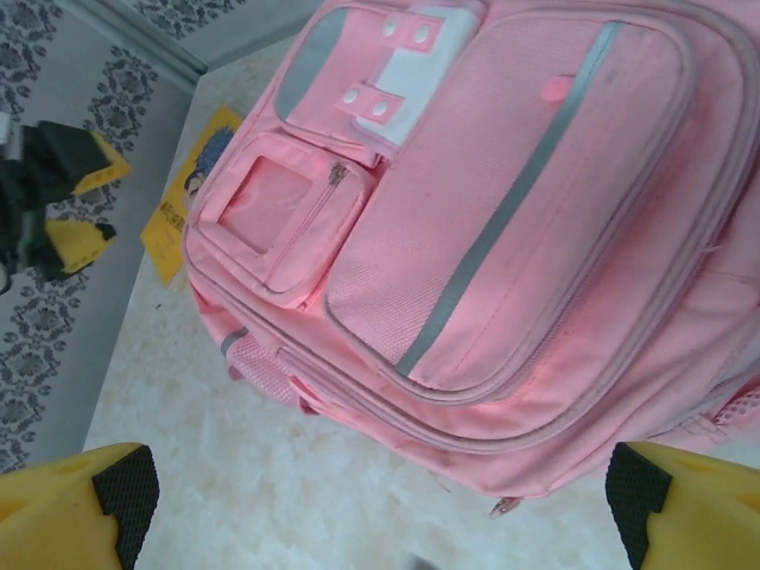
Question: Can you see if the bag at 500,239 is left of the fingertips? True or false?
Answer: false

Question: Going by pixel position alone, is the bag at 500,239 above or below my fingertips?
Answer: above

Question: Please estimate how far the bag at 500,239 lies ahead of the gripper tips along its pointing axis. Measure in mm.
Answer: approximately 155 millimetres

